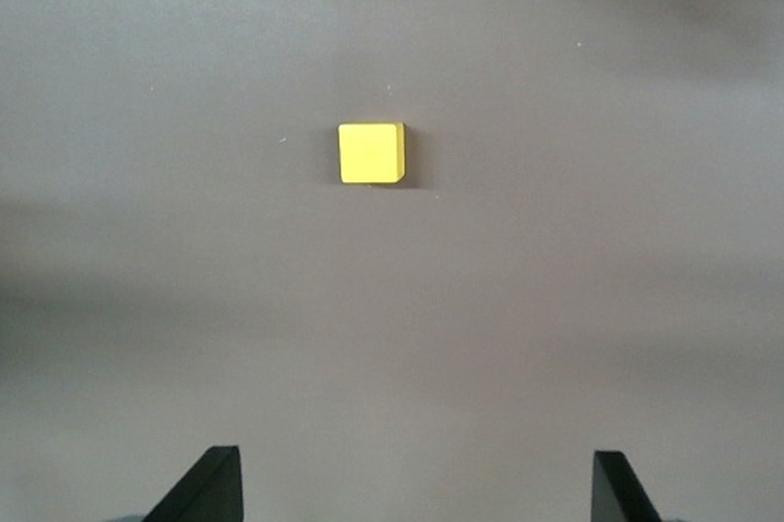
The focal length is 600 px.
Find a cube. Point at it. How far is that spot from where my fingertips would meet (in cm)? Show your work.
Where the fingertips would meet: pixel (423, 465), depth ≈ 16.4 cm
Cube: pixel (374, 153), depth ≈ 51.2 cm
Forward = object depth − fingertip depth = 51.2 − 16.4 = 34.8 cm
Right of the fingertips ≈ -6.5 cm
Down from the fingertips ≈ -14.0 cm
Distance = √(forward² + right² + down²) = √(34.8² + (-6.5)² + (-14.0)²) = 38.1 cm
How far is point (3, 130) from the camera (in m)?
0.573
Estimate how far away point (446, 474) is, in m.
0.640
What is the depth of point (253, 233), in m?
0.586
